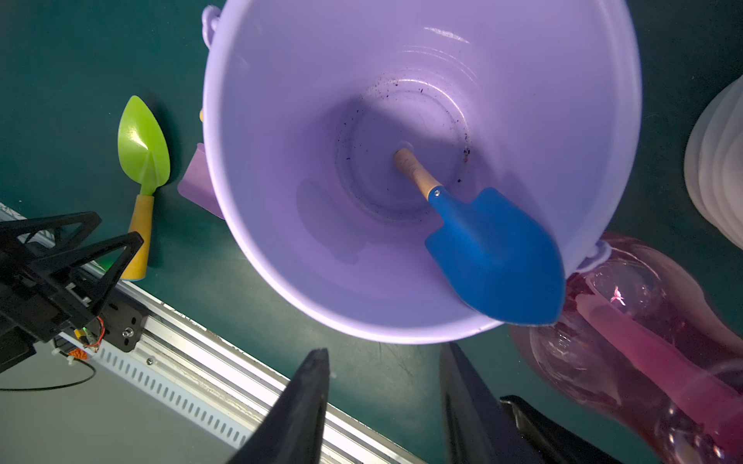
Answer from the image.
**Question:** Is it true or false that the lime-green trowel at (143, 149) lies on the side of the pale wooden trowel handle at (408, 165) opposite the left?
**Answer:** false

**Question:** If the gripper must avoid moving toward the lime-green trowel at (143, 149), should it shift left or right in the camera image?
**Answer:** right

